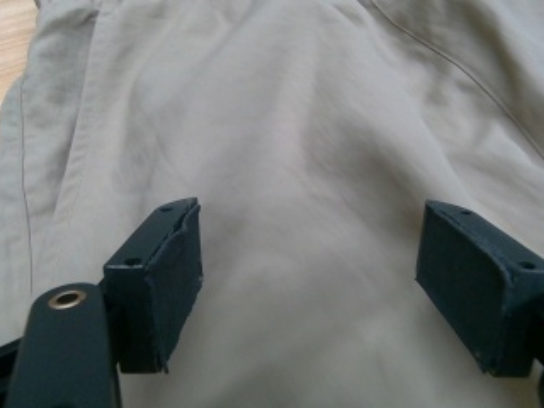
shallower of pixel (213, 68) and pixel (124, 286): pixel (124, 286)
farthest of pixel (519, 279) and pixel (267, 203): pixel (267, 203)
depth to pixel (240, 45): 19.7 centimetres
pixel (505, 208) camera distance: 15.2 centimetres
measured distance pixel (267, 203) to pixel (505, 208): 9.9 centimetres
